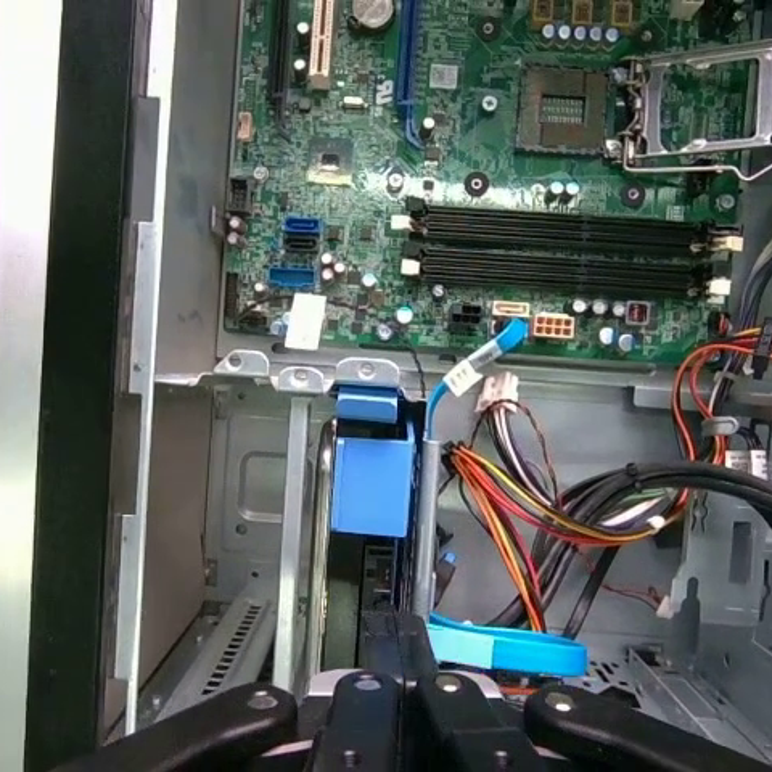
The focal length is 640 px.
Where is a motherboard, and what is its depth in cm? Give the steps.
Position in the image: (439, 176)
Opposite edges: (234, 158), (738, 184)
Size in pixels = sqrt((738 - 234)^2 + (184 - 158)^2) = 505 px
True size ≈ 24.4 cm
Depth = focal length * true size / size in pixels = 640 * 24.4 / 505 = 30.9 cm
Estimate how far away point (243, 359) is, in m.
0.17
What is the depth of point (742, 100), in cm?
30.2
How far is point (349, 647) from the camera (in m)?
0.18
